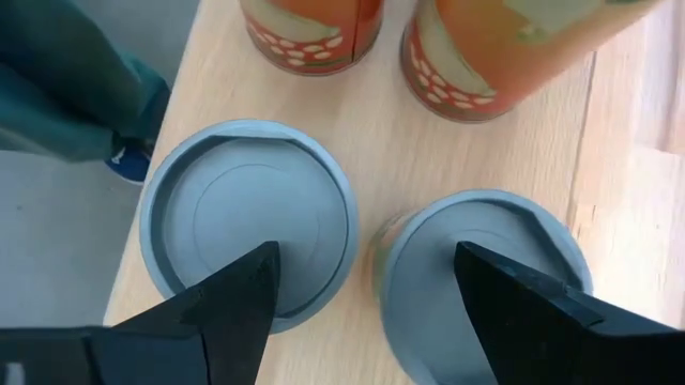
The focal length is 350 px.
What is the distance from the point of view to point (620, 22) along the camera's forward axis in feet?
0.285

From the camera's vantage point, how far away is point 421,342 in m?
0.103

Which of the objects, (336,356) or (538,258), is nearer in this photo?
(538,258)

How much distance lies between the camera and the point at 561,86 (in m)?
0.325

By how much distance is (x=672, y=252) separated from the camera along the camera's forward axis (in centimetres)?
31.3

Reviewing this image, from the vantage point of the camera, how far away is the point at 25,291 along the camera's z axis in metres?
0.998

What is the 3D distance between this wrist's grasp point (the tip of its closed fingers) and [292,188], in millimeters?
33

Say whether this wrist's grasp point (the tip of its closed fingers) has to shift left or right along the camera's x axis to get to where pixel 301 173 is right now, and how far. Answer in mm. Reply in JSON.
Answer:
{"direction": "left", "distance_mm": 23}

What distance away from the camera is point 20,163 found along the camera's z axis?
3.387 ft

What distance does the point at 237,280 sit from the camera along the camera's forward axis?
0.076 metres

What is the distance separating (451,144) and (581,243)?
0.231 metres

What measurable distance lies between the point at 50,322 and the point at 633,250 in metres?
1.332

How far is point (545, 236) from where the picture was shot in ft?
0.340

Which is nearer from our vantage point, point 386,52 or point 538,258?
point 538,258

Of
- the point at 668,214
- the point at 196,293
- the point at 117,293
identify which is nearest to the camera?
the point at 196,293

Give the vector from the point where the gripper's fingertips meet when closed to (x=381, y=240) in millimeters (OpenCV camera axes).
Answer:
(7, 1, 39)

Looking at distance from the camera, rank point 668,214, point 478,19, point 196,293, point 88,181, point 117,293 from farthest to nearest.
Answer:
point 88,181 → point 668,214 → point 117,293 → point 478,19 → point 196,293

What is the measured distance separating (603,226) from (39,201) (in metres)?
1.340

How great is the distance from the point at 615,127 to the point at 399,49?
0.909 ft

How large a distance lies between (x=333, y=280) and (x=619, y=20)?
4.02 inches

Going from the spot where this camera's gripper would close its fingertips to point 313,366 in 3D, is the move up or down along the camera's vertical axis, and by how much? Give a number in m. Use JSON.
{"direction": "down", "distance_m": 0.058}

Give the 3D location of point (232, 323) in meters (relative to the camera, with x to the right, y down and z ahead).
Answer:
(-0.022, 0.026, 0.070)

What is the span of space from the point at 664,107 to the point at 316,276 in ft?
1.302

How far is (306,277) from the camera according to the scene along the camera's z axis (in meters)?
0.109

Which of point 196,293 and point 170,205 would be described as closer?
point 196,293

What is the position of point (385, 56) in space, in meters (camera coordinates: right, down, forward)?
(0.022, -0.067, 0.168)

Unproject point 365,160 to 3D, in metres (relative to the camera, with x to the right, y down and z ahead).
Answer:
(0.011, -0.016, 0.163)
